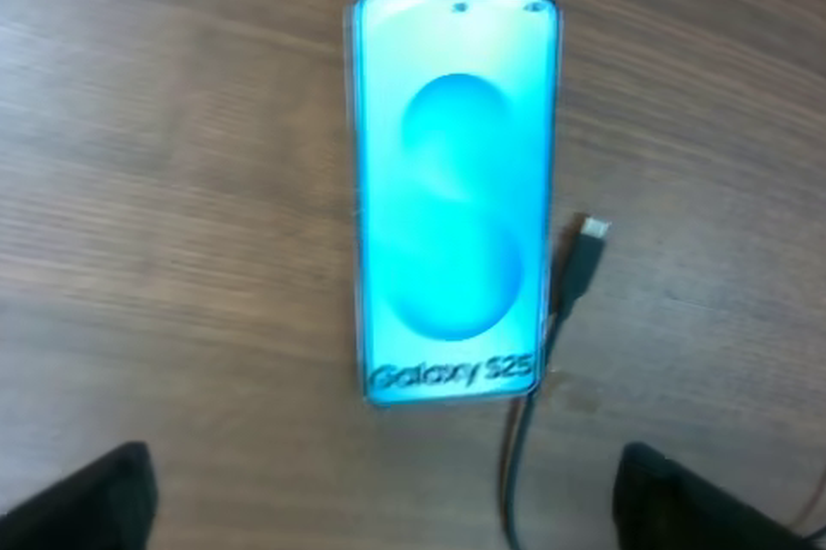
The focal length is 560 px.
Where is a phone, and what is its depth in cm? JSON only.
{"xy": [453, 48], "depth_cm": 18.1}
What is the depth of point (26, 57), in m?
0.167
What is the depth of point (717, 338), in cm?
24.1
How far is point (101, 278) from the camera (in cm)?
18.7
